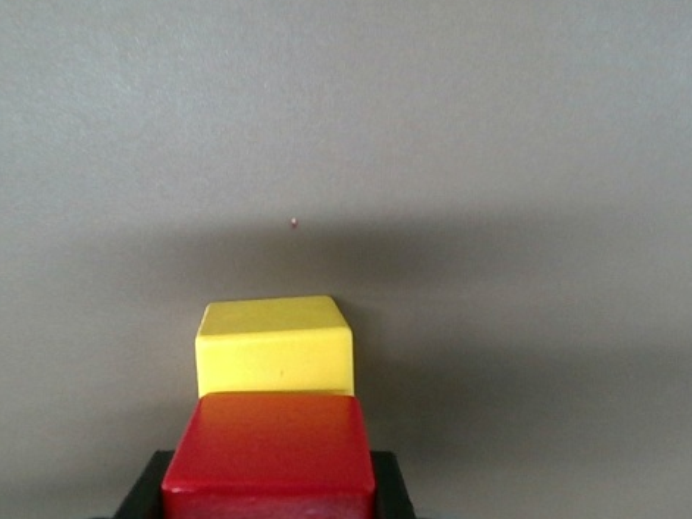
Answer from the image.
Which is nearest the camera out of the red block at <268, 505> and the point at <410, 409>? The red block at <268, 505>
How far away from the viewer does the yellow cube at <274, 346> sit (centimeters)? Roughly 17.3 cm
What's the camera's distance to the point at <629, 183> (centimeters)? Roughly 23.7 cm
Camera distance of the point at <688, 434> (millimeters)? Roughly 261 mm
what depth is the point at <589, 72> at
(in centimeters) Roughly 22.7 cm
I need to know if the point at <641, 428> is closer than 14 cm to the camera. Nope
